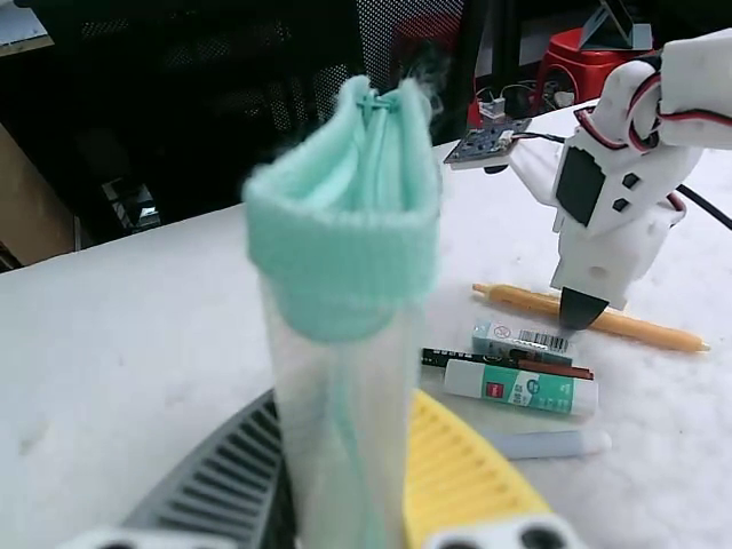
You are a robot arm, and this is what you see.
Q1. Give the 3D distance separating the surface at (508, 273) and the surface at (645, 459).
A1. 0.164 m.

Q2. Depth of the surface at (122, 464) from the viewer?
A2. 0.320 m.

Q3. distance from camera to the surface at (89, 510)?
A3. 0.300 m.

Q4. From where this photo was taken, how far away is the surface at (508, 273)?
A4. 0.403 m.

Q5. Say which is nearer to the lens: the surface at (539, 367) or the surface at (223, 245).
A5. The surface at (539, 367).

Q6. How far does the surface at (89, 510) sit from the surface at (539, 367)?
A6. 0.277 m.

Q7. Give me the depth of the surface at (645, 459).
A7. 0.280 m.

